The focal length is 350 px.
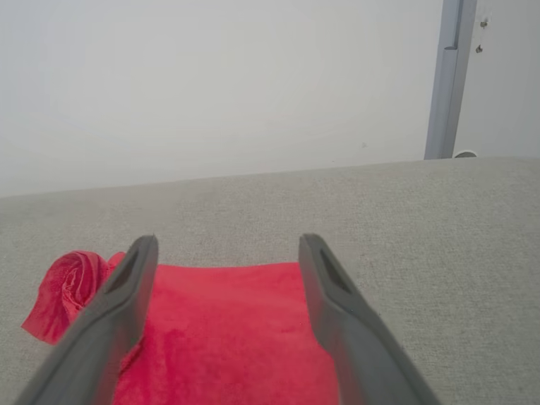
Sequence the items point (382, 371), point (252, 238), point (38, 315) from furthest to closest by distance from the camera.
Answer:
1. point (252, 238)
2. point (38, 315)
3. point (382, 371)

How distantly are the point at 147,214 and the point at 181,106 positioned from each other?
264mm

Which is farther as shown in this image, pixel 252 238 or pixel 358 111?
pixel 358 111

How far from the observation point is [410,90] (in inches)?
23.96

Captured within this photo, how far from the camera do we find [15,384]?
0.243 meters

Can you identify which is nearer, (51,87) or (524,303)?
(524,303)

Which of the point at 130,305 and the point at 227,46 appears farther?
the point at 227,46

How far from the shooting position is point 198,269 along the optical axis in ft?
0.963

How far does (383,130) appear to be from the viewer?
2.125 feet

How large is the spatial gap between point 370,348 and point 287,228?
11.53 inches

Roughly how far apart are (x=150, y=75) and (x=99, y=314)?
578mm

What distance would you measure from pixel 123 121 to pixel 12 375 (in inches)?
18.41

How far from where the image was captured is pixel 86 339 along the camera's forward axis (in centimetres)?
6.6

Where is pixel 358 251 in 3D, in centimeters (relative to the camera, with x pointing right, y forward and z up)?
(7.8, 32.8, -4.3)

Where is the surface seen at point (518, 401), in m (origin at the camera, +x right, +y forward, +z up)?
(0.140, 0.217, -0.113)

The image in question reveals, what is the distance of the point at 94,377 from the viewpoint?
0.062 metres

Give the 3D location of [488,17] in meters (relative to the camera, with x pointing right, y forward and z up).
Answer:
(0.333, 0.556, 0.284)

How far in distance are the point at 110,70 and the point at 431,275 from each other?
55.6 cm

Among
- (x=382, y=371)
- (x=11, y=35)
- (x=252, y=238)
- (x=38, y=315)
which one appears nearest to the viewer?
(x=382, y=371)

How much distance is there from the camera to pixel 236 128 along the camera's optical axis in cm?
63.2

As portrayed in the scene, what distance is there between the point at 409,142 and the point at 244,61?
1.088ft

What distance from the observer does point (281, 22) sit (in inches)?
21.08

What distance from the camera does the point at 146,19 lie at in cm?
51.5
